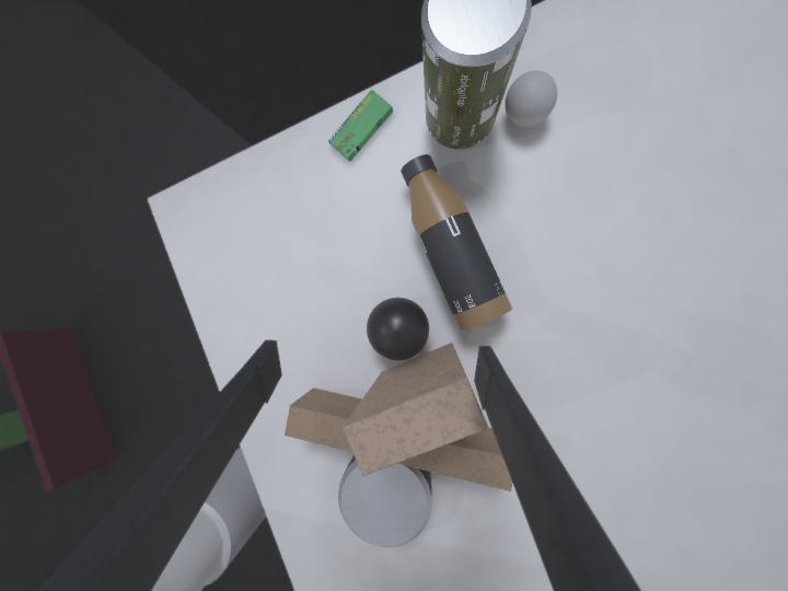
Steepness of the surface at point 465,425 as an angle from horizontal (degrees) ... 0
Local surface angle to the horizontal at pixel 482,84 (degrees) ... 90
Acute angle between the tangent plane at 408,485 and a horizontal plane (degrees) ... 0
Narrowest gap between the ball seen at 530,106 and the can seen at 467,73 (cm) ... 0.5
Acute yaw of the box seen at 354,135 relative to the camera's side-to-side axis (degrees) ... 47
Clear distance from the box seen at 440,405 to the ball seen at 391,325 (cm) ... 0.6
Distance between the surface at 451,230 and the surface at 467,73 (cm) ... 10.7
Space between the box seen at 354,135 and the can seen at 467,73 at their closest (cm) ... 3.3
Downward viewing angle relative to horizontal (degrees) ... 83
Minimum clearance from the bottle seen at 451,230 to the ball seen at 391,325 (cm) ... 2.2
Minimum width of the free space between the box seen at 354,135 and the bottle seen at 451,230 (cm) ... 5.6
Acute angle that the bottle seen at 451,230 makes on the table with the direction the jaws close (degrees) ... 65
